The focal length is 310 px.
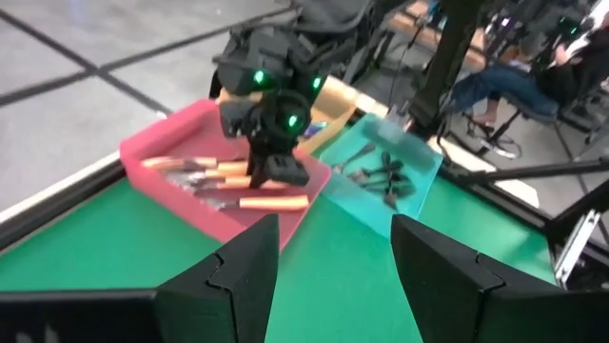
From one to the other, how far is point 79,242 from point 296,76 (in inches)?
12.80

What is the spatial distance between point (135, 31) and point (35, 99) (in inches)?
40.70

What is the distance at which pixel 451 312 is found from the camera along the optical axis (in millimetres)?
70

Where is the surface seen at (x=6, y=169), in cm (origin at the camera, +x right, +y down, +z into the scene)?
(-126.1, -2.2, 127.6)

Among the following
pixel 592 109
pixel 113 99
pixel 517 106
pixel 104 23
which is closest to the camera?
pixel 113 99

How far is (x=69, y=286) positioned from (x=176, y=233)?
122mm

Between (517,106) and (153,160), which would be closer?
(153,160)

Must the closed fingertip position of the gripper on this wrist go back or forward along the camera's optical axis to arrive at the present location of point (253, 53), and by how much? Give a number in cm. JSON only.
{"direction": "forward", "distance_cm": 22.1}

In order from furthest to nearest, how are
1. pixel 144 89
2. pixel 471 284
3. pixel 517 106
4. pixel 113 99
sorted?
pixel 517 106
pixel 144 89
pixel 113 99
pixel 471 284

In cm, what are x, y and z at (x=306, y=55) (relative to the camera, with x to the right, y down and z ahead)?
(-0.1, -13.8, 35.9)

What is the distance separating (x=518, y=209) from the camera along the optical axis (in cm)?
69.3

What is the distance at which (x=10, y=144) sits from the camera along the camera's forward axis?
136.4 centimetres

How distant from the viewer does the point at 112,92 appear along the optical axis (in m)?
1.798

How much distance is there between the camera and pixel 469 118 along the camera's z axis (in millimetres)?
2443

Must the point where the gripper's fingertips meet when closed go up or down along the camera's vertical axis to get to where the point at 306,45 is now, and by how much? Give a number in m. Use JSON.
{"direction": "up", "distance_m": 0.172}

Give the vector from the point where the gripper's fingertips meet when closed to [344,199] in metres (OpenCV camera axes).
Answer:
(0.054, 0.024, 0.420)

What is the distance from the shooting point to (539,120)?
80.67 inches

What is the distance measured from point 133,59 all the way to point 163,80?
0.945 ft

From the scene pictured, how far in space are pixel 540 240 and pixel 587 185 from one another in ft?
10.010

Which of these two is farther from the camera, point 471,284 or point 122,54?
point 122,54

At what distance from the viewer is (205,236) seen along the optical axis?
16.52 inches

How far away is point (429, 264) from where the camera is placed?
0.079 meters

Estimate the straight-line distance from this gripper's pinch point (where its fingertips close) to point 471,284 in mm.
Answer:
53

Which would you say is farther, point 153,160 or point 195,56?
point 195,56

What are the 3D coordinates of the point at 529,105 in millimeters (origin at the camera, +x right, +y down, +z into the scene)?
(1452, -452, 1997)

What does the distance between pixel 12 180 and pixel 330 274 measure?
149.0 cm

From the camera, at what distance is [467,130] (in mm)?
2562
